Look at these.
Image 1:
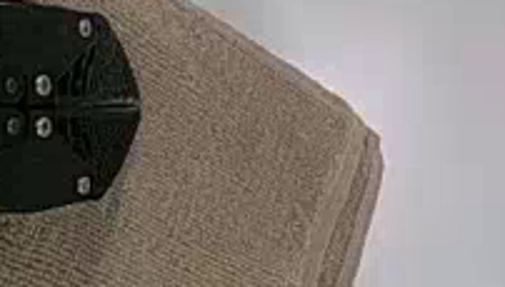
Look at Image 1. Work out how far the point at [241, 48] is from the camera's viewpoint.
Roughly 25.4 cm.

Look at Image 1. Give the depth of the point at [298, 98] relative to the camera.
Roughly 26.4 cm.

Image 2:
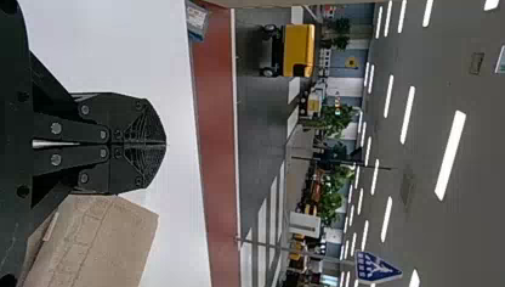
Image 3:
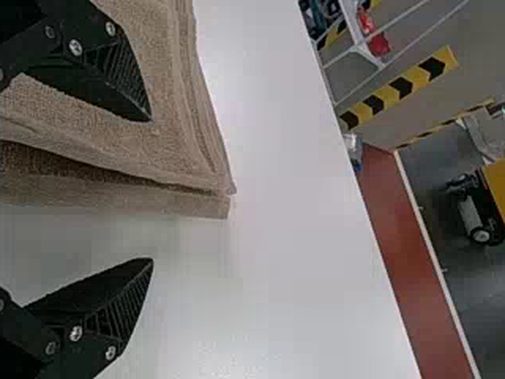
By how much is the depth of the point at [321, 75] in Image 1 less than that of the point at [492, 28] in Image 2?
263.1 cm.

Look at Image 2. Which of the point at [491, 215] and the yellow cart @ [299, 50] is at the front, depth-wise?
The point at [491, 215].

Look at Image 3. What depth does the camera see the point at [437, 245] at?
Roughly 272.6 cm.

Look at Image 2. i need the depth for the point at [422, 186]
Roughly 451.0 cm.

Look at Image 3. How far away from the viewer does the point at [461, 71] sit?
Roughly 183.5 cm.

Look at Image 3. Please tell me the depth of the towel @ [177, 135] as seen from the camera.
Roughly 26.6 cm.

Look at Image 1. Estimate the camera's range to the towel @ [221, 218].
Roughly 23.5 cm.

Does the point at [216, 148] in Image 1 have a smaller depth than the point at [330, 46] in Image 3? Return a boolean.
True

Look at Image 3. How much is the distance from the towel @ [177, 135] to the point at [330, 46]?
Roughly 234.4 cm.

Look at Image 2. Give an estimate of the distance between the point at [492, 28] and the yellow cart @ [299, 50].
Roughly 219.0 cm.

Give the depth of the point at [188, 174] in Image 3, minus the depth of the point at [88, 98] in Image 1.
7.0 cm.

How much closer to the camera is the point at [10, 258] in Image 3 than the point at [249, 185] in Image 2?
386.1 cm.

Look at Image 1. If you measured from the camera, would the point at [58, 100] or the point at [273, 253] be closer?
The point at [58, 100].

